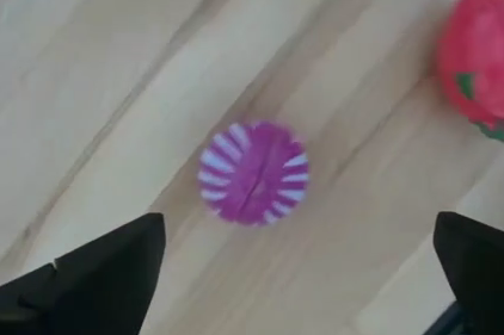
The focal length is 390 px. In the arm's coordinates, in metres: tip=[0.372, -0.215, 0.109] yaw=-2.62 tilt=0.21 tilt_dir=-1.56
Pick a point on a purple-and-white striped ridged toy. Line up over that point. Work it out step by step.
Purple-and-white striped ridged toy: pixel (254, 172)
Spot straight below the gripper: (274, 180)
Error right in the image ≈ -0.009 m
Error up in the image ≈ 0.004 m
Image right, in the arm's axes = (cos(yaw), sin(yaw)) = (cos(-2.62), sin(-2.62)) = (-0.867, -0.498)
Image up, in the arm's axes = (-sin(yaw), cos(yaw)) = (0.498, -0.867)
Move = error right · image right + error up · image up = -0.009 · (-0.867, -0.498) + 0.004 · (0.498, -0.867) = (0.010, 0.001) m
New position = tip + move = (0.372, -0.215) + (0.010, 0.001) = (0.382, -0.214) m
Distance to move = √(0.010² + 0.001²) = 0.010 m
Lined up already (within 0.02 m)? 0.010 < 0.02, so yes
